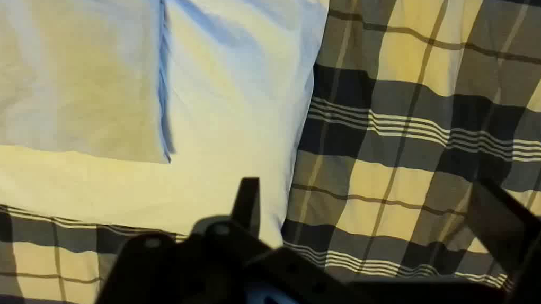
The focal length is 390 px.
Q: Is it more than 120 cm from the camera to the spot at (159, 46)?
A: Nope
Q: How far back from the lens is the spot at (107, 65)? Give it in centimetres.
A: About 51.1 cm
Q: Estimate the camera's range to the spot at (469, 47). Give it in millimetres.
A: About 588 mm
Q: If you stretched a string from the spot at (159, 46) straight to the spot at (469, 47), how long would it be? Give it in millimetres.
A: About 458 mm
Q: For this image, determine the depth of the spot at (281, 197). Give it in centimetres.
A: About 65.2 cm
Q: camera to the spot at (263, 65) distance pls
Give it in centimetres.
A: About 54.4 cm
